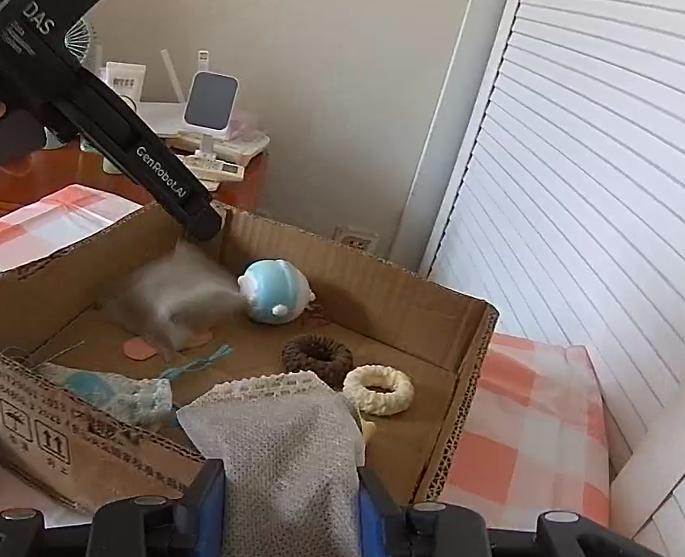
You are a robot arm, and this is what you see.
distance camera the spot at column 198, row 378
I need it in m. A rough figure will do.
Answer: 0.36 metres
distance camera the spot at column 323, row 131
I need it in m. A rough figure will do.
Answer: 1.07 metres
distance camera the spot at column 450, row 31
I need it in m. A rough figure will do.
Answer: 0.98 metres
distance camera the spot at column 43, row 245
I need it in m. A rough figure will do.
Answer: 0.48 metres
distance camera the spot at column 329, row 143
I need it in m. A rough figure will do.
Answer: 1.08 metres
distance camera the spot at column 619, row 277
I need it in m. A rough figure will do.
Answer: 0.53 metres
